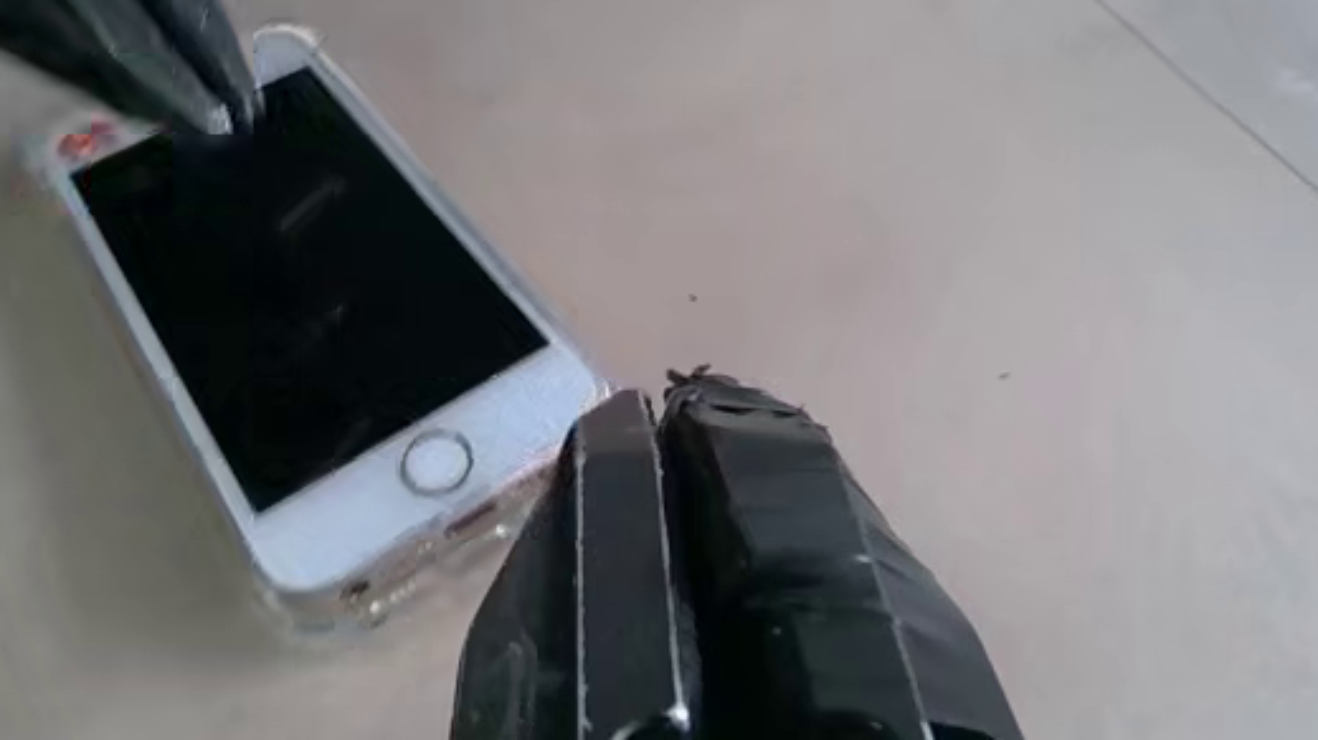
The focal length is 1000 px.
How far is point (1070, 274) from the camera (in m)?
0.176
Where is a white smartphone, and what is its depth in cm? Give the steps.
Location: (361, 373)
Edges: (173, 407), (439, 196)
Size in the image = √((439 - 173)² + (407 - 196)²) = 340 px
Actual size ≈ 5.6 cm
Distance = focal length × actual size / size in the image = 1000 × 5.6 / 340 = 16.5 cm
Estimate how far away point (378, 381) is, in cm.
15.3
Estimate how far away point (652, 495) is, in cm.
7.2
